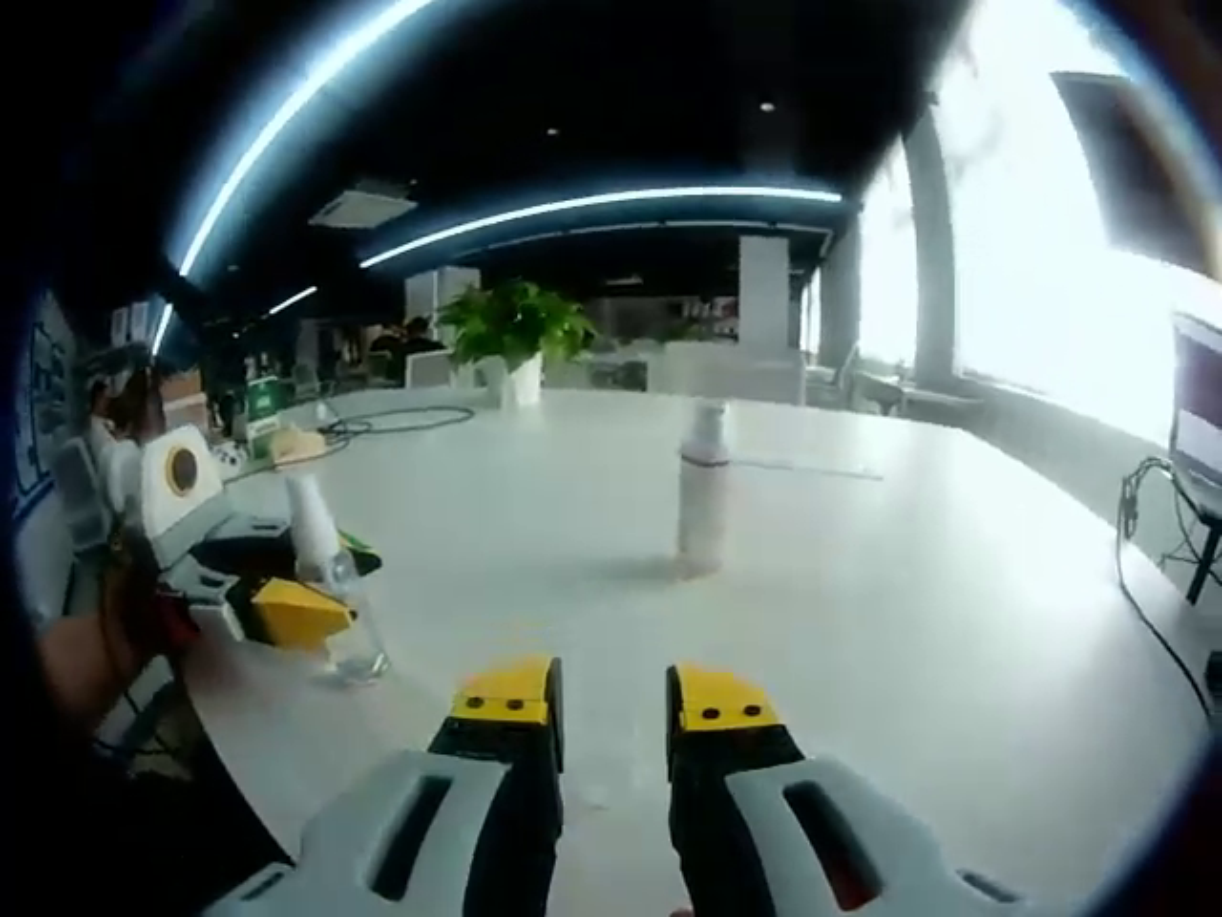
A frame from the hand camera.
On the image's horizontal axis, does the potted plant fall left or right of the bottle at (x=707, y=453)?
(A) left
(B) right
(A)
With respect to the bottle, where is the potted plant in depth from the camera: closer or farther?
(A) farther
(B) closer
(A)
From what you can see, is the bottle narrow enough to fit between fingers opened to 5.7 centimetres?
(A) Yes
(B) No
(A)
